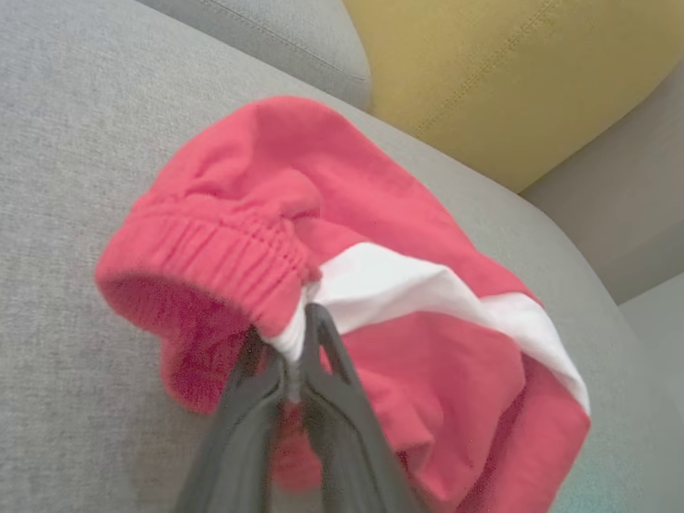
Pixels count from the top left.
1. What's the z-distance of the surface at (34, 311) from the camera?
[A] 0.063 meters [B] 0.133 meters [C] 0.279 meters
[B]
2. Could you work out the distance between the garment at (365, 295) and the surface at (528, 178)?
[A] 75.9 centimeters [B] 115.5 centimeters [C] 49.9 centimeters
[A]
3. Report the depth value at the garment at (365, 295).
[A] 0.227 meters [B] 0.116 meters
[B]
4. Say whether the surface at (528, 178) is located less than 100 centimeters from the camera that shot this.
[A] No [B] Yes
[B]
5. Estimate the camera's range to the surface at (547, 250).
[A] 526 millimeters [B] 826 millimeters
[A]
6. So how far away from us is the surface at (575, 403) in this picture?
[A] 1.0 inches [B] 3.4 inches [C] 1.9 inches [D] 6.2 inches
[D]
